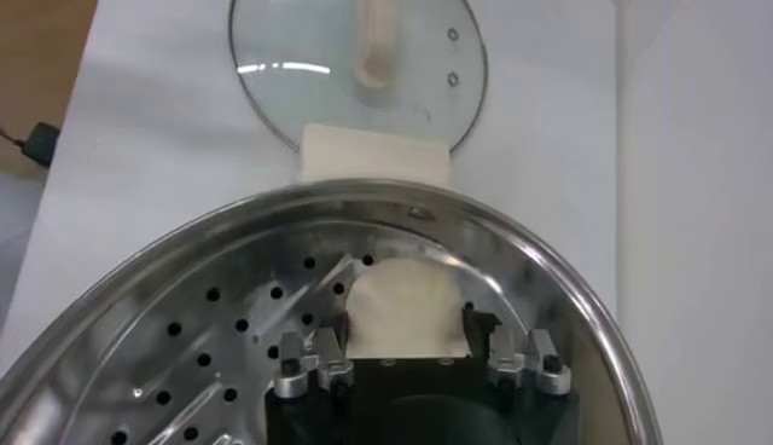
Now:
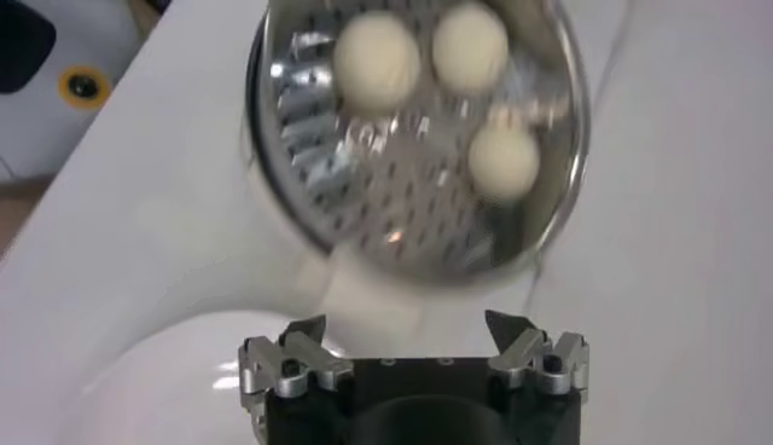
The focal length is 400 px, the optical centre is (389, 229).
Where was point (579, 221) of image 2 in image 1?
[654, 343]
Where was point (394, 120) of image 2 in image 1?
out of view
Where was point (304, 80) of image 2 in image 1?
out of view
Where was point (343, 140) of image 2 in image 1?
out of view
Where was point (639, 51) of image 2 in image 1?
[654, 74]
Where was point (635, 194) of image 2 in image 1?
[730, 304]
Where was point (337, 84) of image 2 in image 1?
out of view
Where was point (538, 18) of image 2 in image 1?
[493, 250]
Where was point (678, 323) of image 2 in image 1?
out of view
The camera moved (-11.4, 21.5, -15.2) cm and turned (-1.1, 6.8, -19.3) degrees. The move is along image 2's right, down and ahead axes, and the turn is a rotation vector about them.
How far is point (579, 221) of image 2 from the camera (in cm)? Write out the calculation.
In image 1: (654, 343)
Lens distortion: small
Corrected for the turn = (654, 343) rotated by (1.1, -6.8, 19.3) degrees = (543, 396)
Parallax in y = 396 − 221 = 175 px
Pixels from centre = 396 − 229 = 167 px
Depth = (focal length × move down − pixels from centre × move ahead) ÷ parallax = (400 × 21.5 − 167 × (-15.2)) ÷ 175 = (8600 − (-2538.4)) ÷ 175 = 11138.4 ÷ 175 = 63.6 cm
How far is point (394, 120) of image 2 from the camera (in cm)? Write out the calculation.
In image 1: out of view, so can't triangulate
Depth ≈ 36.0 cm
